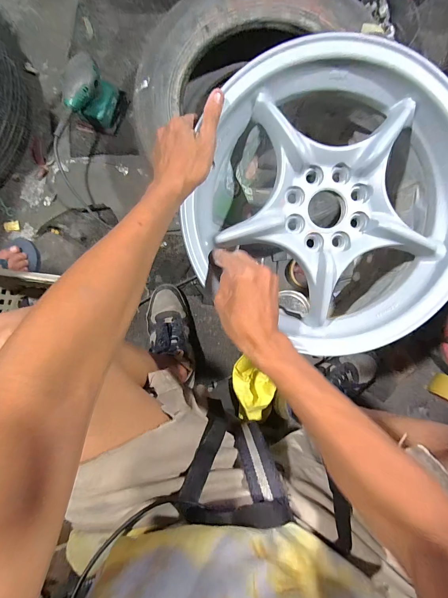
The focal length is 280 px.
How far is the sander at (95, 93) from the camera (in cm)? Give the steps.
Edge pixels: (65, 68), (119, 125)
Real size ≈ 18.6 cm
Size in the image = √((119 − 65)² + (125 − 68)²) = 79 px
Distance = focal length × real size ÷ size in the image = 280 × 18.6 ÷ 79 = 65.9 cm
